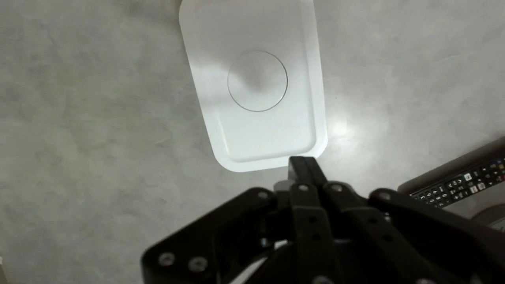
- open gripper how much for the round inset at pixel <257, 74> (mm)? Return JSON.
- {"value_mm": 51}
